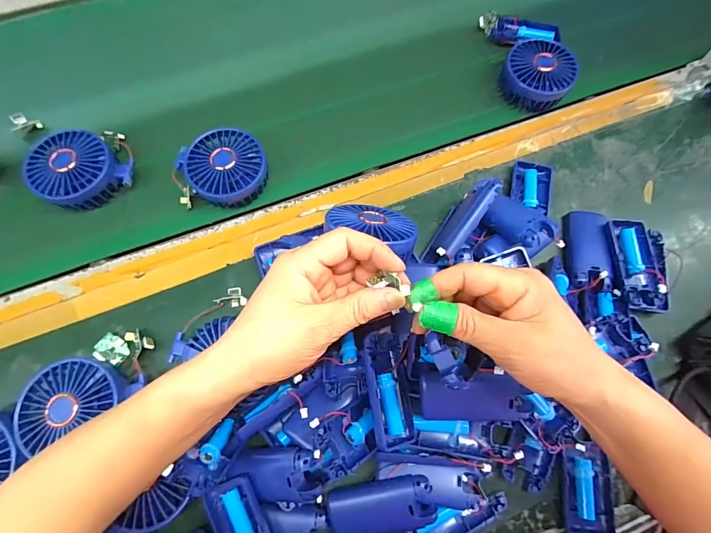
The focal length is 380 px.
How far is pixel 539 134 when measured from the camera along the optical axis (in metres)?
0.465

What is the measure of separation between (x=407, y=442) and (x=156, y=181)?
15.39 inches

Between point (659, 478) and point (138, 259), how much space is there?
0.485 m

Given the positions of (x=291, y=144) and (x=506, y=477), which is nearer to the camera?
(x=506, y=477)

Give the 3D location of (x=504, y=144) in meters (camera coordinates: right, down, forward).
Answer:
(0.181, -0.148, 0.462)

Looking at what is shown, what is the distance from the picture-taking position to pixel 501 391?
314 millimetres

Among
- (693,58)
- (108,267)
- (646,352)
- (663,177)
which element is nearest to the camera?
(646,352)

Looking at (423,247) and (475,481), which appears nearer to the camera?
(475,481)

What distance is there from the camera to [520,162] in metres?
0.444

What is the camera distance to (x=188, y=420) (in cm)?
23.5

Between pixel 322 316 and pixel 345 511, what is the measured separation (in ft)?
0.689

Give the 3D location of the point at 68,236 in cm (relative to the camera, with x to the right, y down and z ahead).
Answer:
(-32.4, -3.3, 42.9)

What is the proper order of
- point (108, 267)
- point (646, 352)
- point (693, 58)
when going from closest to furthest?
point (646, 352) < point (108, 267) < point (693, 58)

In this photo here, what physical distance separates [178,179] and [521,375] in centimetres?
38.6

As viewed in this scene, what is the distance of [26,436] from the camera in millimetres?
326

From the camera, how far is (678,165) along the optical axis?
0.457 meters

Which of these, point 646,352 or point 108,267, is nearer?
point 646,352

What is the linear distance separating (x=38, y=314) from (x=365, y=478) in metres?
0.368

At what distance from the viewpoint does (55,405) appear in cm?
32.7

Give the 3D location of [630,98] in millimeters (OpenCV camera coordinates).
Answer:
(347, -212, 478)

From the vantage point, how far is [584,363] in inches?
8.82

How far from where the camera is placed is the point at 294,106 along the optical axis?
493mm

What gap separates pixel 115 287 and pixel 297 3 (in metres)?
0.438
